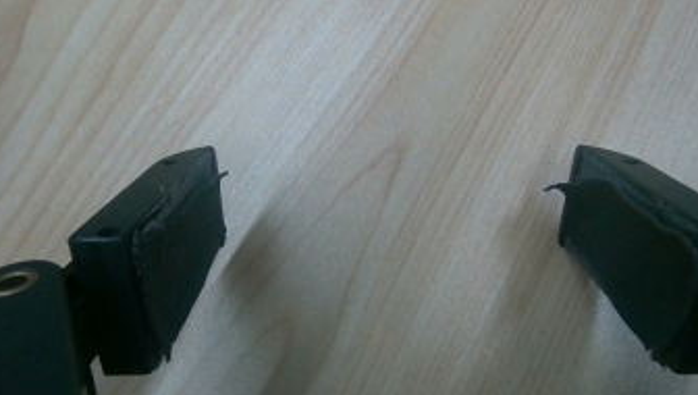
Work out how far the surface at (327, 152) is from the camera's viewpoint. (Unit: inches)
4.6in.
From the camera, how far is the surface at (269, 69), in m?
0.125m.
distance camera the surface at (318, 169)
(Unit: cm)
11.4cm.
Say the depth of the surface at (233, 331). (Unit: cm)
10.3cm.
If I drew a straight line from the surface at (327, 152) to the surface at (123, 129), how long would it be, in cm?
5.7cm.
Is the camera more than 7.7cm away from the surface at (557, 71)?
Yes.
